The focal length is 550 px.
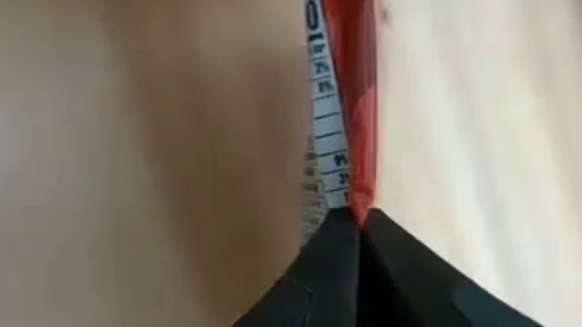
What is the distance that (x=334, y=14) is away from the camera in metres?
0.11

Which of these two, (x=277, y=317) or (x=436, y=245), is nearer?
(x=277, y=317)

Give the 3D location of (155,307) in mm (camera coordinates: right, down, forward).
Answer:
(-42, 45, 172)

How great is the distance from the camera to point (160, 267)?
0.571 feet

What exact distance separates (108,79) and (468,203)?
0.16 meters

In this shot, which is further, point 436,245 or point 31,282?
point 436,245

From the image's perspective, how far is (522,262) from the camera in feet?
0.85

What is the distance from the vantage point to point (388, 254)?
84 millimetres

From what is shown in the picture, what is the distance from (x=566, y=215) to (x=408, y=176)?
0.11 meters

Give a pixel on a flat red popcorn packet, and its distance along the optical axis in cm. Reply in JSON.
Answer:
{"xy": [339, 51], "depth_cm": 10.6}

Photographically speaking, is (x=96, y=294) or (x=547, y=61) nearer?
(x=96, y=294)

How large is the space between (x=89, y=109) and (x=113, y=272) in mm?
50

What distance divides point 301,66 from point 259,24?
0.074 feet

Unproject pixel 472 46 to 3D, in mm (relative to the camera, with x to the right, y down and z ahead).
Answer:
(88, -57, 259)

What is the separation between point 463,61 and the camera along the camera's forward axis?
0.26 meters

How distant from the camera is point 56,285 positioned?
15.9 centimetres

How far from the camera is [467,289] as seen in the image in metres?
0.07

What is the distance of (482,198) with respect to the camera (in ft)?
0.82
